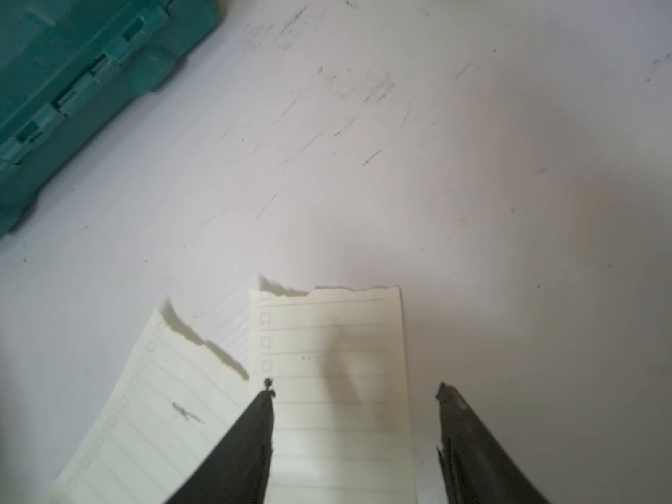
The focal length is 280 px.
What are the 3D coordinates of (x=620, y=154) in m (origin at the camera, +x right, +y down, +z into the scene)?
(0.117, -0.037, 0.109)

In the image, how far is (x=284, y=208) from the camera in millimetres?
140

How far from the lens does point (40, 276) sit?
0.170 metres

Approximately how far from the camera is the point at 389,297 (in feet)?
0.399

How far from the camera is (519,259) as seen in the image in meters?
0.112

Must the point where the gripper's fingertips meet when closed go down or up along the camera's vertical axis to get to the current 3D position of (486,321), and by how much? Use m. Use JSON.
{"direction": "up", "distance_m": 0.023}

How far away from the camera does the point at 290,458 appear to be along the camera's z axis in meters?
0.122

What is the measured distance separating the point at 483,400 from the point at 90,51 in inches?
9.21

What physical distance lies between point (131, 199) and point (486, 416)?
0.201 metres

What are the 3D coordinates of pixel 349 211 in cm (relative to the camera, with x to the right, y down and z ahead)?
(0.7, -1.8, 13.2)

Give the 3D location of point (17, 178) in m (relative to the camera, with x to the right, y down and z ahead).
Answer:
(-0.175, -0.038, 0.165)

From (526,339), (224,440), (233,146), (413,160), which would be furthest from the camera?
(233,146)

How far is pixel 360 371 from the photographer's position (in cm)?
12.1

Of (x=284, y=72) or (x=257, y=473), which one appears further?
(x=284, y=72)

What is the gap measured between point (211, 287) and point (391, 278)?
3.44 inches

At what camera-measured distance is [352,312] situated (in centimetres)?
12.5

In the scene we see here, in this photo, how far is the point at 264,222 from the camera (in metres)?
0.141

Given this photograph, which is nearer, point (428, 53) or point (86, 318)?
point (428, 53)

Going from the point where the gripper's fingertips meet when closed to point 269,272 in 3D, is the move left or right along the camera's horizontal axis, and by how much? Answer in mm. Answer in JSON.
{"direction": "left", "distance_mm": 37}

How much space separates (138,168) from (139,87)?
0.044 meters

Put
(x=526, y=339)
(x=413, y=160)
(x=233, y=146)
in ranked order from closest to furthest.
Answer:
1. (x=526, y=339)
2. (x=413, y=160)
3. (x=233, y=146)

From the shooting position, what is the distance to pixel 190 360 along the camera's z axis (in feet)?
0.457

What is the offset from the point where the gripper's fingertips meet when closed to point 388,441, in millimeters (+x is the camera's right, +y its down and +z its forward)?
(15, 22, 18)

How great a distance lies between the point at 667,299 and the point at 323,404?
137mm

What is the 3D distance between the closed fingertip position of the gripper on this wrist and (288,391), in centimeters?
4.2

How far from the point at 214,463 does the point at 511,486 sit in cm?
6.6

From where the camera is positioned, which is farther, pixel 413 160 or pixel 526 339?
pixel 413 160
